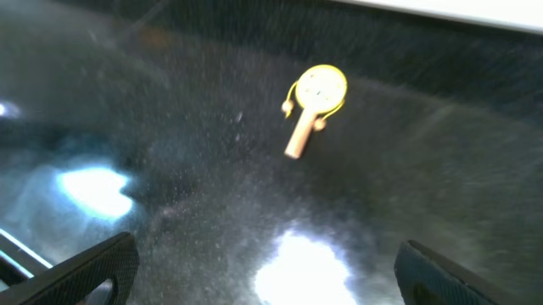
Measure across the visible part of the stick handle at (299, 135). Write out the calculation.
True span ~ 5.1 cm
Edge pixels: (291, 156), (311, 110)
Span in pixels = sqrt((311 - 291)**2 + (156 - 110)**2) = 50 px
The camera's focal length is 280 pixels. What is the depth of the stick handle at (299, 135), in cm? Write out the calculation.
Distance from the camera = focal length * true span / span in pixels = 280 * 5.1 / 50 = 28.6 cm
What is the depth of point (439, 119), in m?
0.269
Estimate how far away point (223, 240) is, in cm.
30.4
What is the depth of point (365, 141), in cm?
28.4
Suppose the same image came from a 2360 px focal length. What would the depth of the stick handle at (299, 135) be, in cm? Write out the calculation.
Distance from the camera = focal length * true span / span in pixels = 2360 * 5.1 / 50 = 240.7 cm
